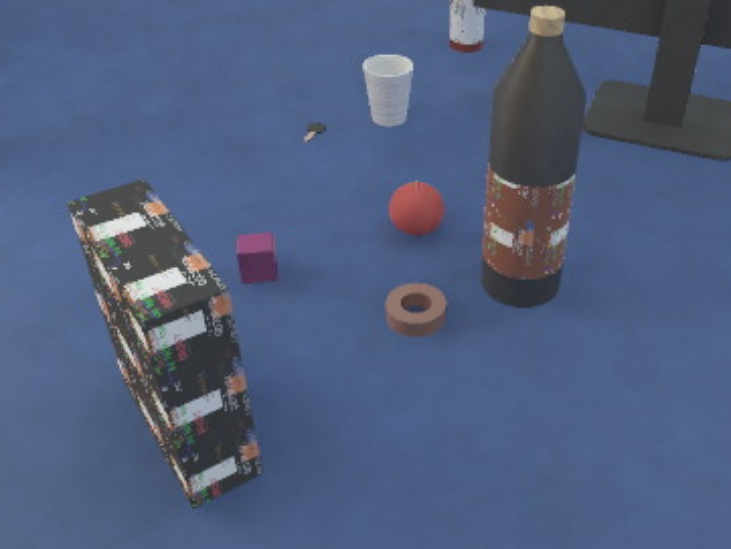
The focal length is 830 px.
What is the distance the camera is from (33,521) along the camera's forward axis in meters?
0.708

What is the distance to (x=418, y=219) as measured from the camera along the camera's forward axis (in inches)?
37.07

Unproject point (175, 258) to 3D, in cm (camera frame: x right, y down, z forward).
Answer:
(-13.6, -1.3, 62.3)

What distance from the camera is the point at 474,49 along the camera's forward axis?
4.448 feet

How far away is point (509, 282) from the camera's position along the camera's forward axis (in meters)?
0.857

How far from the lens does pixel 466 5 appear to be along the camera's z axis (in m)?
1.305

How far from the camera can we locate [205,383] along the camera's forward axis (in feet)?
2.080

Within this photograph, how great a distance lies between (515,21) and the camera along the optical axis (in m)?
1.453

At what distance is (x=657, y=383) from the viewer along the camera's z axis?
0.782 m

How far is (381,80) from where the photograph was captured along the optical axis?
112.2 cm
